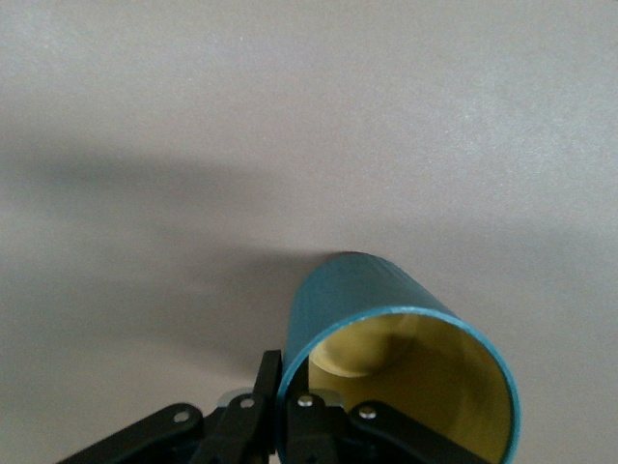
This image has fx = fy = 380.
pixel (x=537, y=222) observed depth (m): 0.204
point-to-point distance pixel (x=404, y=374)–pixel (x=14, y=343) (m): 0.232
pixel (x=14, y=343)-pixel (x=542, y=64) closer to camera: pixel (x=542, y=64)
distance pixel (x=46, y=441) to pixel (x=546, y=196) (m): 0.337
pixel (x=546, y=196) depth (from camera) (m): 0.201
measured depth of pixel (x=46, y=441) (m): 0.239
